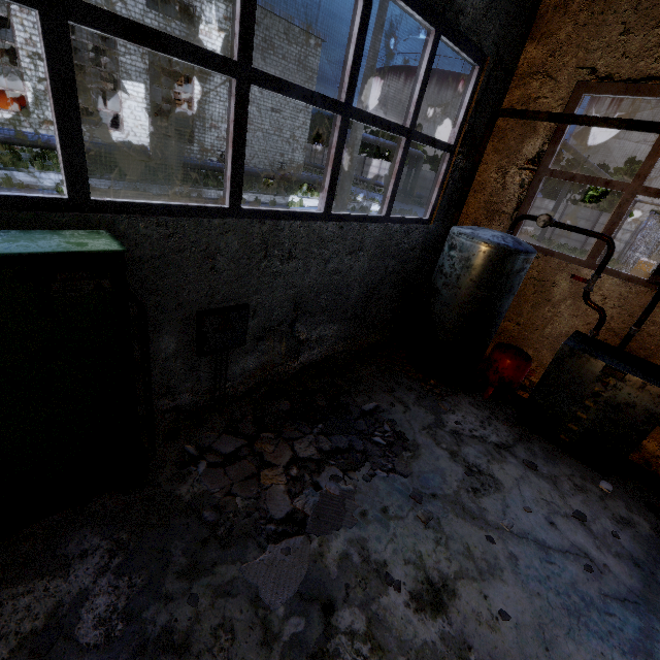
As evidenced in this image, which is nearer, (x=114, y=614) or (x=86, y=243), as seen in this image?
(x=86, y=243)

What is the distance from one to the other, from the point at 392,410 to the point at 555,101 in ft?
18.4

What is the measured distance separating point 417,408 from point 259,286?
3.31m

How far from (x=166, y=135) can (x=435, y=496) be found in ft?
115

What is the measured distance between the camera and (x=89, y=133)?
65.4 ft

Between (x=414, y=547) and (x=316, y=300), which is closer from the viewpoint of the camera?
(x=414, y=547)

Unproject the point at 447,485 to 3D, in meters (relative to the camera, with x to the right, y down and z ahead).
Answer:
(1.51, 2.01, 4.27)

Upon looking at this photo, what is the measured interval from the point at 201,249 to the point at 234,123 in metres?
1.19

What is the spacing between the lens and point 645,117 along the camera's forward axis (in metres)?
69.4

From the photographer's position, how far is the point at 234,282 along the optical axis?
3.77 m

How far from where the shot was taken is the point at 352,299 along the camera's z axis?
5.52 meters

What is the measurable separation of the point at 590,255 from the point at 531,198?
4.48 ft

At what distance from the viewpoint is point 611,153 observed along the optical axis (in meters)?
75.1

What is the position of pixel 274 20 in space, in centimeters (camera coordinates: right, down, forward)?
(-397, -2232, 2377)

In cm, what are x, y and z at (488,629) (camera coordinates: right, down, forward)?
(142, 269, 297)

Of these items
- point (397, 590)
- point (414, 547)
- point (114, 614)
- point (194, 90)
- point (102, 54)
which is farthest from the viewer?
point (102, 54)

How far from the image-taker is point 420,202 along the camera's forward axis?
128ft

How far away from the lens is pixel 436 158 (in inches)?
1633

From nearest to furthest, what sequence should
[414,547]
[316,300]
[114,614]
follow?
1. [114,614]
2. [414,547]
3. [316,300]

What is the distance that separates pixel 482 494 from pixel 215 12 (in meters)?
29.8

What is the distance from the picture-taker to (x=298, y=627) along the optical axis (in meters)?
2.71

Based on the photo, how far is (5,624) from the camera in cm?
238

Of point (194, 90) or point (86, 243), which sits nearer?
point (86, 243)
